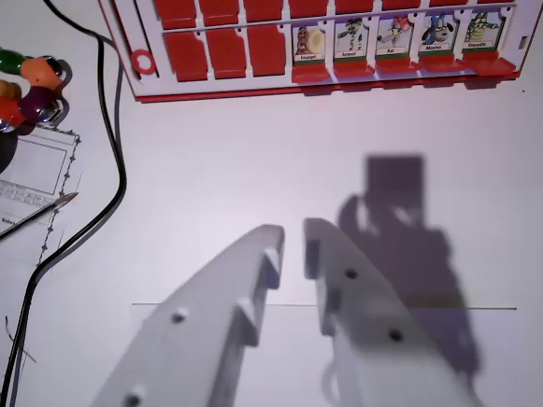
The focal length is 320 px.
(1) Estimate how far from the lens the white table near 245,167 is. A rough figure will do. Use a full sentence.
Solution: Seen from the camera, the white table near 245,167 lies at a depth of 27 cm.
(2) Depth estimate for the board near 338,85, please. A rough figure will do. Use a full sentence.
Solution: The board near 338,85 lies at roughly 27 cm from the camera.
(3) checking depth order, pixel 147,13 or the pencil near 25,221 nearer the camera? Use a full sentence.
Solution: Comparing pixel 147,13 and the pencil near 25,221, the smaller distance from the camera belongs to pixel 147,13.
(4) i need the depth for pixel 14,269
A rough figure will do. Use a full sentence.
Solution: From the lens, pixel 14,269 is about 28 cm away.
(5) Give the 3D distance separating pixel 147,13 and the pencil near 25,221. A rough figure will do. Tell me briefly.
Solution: Straight-line distance, pixel 147,13 to the pencil near 25,221: 21 cm.
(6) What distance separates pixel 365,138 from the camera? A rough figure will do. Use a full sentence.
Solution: The distance from the camera to pixel 365,138 is 27 cm.
